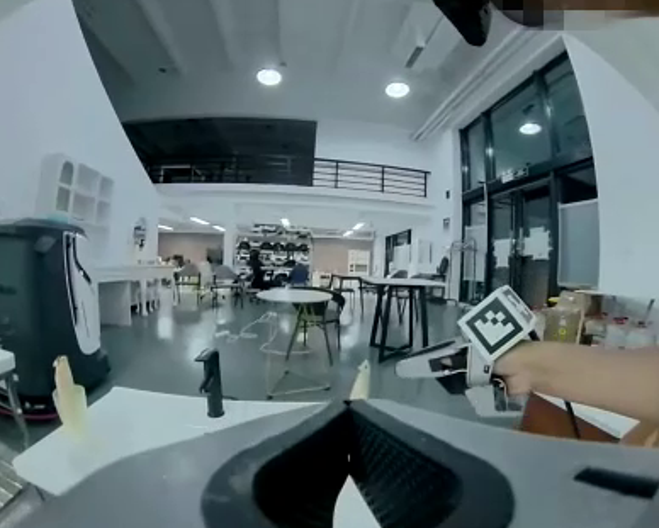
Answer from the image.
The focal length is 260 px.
**Question:** What's the range from the camera to the spot at (352, 325) (m)? No need to be exact. Digits only.
**Answer:** 3.7

**Question:** I'd like the distance from the camera to the spot at (338, 109). Give it in m. No need to be exact. Digits only.
**Answer:** 6.5

**Question:** Give me the depth of the spot at (313, 350). Give it in m. No need to be exact. Digits only.
**Answer:** 2.5

**Question:** I want to know how far the spot at (109, 287) is from the camera. Give it in m. No need to be exact. Digits only.
**Answer:** 2.7

**Question:** I'd like the distance from the camera to the spot at (391, 350). Give it in m. No need to be exact. Digits only.
**Answer:** 2.4

